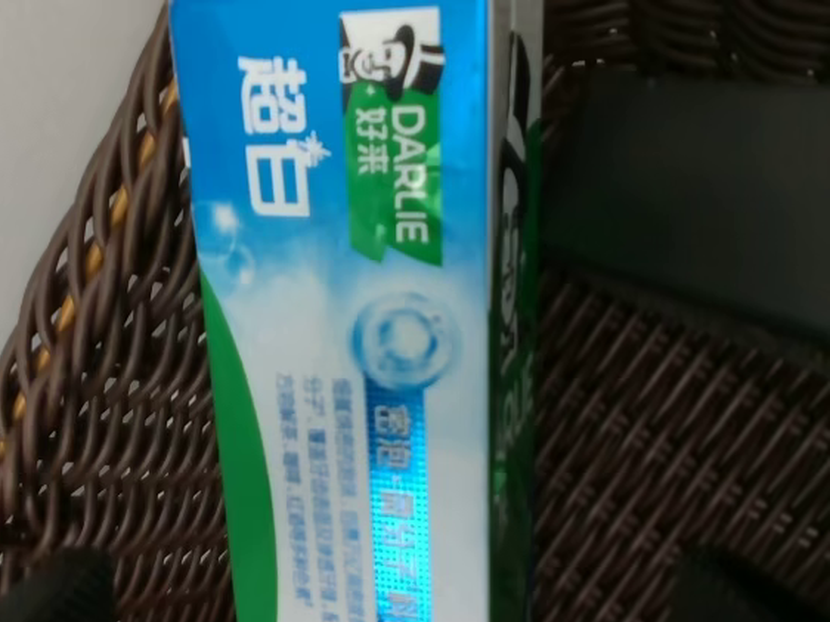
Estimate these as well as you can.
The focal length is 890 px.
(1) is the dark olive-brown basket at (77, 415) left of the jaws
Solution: yes
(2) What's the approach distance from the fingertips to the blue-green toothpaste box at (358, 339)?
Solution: 11mm
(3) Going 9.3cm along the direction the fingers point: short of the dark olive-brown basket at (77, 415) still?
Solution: no
